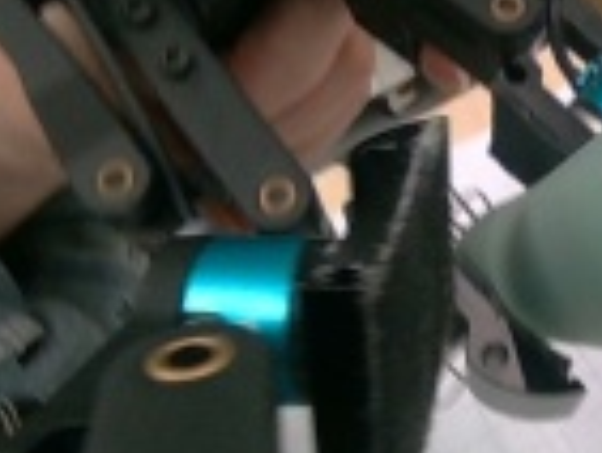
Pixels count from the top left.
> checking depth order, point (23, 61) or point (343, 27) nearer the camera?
Point (23, 61).
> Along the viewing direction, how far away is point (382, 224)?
84 mm.
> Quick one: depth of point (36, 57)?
147 mm.
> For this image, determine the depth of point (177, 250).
90 mm.
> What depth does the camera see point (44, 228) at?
270 mm.
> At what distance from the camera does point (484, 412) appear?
380 mm.
